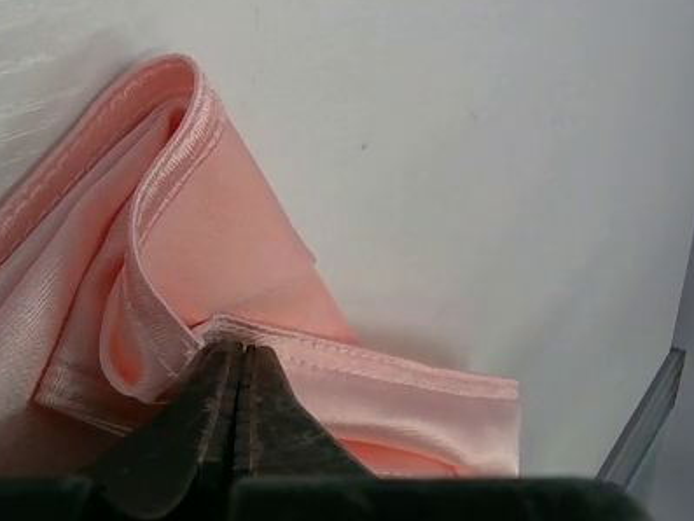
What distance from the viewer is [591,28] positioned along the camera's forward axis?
0.965 feet

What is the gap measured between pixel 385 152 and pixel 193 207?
71 mm

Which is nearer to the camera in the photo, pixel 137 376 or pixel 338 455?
pixel 338 455

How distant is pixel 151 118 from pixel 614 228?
0.341 metres

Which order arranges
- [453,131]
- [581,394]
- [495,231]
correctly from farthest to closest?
1. [581,394]
2. [495,231]
3. [453,131]

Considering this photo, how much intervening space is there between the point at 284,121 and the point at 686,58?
0.380 meters

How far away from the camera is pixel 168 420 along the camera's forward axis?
9.5cm

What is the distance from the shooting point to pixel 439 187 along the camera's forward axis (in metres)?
0.219

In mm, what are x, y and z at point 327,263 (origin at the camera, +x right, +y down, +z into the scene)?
(-5, 1, 178)

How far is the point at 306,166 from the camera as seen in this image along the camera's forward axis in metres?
0.161

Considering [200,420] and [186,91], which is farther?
[186,91]

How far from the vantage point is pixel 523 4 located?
0.237m

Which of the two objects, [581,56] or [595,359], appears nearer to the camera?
[581,56]

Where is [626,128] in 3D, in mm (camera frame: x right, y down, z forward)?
(145, -69, 377)

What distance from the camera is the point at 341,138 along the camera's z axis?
170 mm

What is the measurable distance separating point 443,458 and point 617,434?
0.444 m

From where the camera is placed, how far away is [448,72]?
0.674 feet

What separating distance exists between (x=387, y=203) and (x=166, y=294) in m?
0.082

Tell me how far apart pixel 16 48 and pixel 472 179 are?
16.7 cm

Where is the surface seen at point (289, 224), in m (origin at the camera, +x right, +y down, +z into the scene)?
(-0.014, -0.008, 0.158)

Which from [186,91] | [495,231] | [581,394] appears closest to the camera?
[186,91]

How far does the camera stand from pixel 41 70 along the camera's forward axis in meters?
0.101

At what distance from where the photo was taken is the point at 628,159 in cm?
39.3
